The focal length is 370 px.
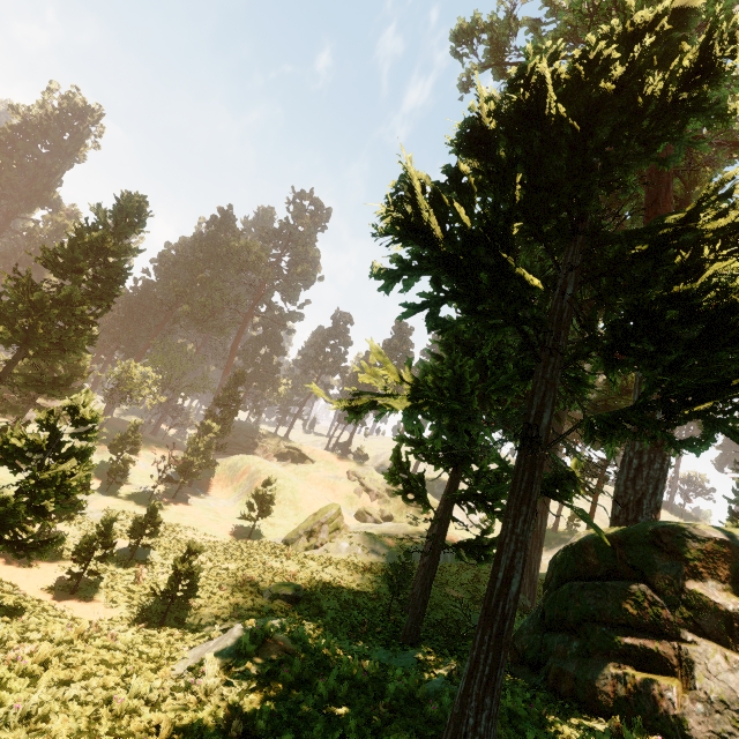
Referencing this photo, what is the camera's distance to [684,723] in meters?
8.36

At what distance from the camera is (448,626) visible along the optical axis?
813 inches

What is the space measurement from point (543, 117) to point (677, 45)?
19.4 feet

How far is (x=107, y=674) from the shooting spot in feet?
23.8

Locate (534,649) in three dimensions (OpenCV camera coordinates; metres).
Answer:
(5.89, 10.03, 13.23)

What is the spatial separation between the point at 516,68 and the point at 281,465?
205 feet

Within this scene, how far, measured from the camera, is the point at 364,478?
62719 mm

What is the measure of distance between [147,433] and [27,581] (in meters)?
55.2

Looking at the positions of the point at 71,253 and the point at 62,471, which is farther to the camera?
the point at 71,253

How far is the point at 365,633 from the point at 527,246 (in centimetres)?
1779

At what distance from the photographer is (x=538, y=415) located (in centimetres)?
694

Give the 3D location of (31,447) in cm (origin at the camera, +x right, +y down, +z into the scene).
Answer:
(-935, 216, 1023)

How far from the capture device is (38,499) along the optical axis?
33.0ft

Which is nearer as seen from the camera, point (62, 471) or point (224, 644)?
point (224, 644)

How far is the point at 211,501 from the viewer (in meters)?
45.4

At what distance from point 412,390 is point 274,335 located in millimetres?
66544

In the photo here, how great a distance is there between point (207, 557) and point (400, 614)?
533 inches

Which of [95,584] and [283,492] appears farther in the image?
[283,492]

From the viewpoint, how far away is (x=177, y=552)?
2422cm

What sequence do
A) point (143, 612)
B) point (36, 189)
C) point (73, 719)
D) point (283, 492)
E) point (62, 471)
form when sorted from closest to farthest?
point (73, 719), point (62, 471), point (143, 612), point (283, 492), point (36, 189)

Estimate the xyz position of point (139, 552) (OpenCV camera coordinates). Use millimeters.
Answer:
(-14456, 11485, 23188)

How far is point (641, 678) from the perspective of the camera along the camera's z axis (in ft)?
30.7

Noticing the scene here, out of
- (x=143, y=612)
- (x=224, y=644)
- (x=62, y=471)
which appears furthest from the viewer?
(x=143, y=612)
